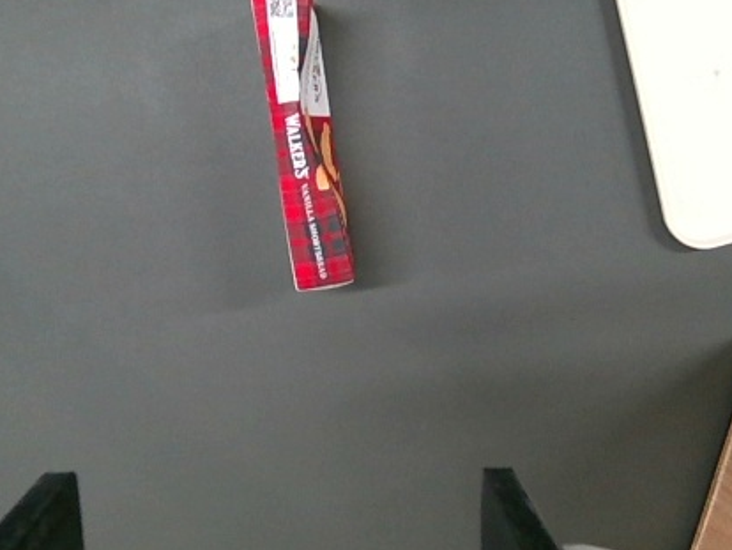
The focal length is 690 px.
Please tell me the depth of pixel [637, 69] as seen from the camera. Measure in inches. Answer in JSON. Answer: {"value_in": 21.8}
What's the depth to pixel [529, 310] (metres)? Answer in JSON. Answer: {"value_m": 0.587}
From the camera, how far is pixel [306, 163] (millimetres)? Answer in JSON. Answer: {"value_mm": 464}
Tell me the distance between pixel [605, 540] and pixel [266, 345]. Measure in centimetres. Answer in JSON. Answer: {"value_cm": 34.6}
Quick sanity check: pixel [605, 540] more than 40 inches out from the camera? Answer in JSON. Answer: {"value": false}
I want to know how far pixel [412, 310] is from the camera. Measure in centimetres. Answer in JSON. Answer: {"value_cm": 58.4}
